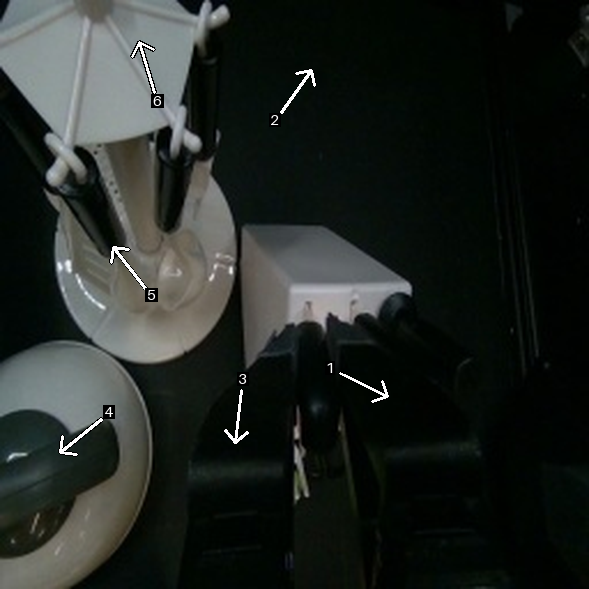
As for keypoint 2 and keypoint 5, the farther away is keypoint 2.
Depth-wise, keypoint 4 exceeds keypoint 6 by 6 centimetres.
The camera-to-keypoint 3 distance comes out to 7 centimetres.
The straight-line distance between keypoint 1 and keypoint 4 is 16 centimetres.
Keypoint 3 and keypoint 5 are 11 centimetres apart.
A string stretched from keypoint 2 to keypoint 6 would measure 28 centimetres.
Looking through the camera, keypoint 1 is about 9 centimetres away.
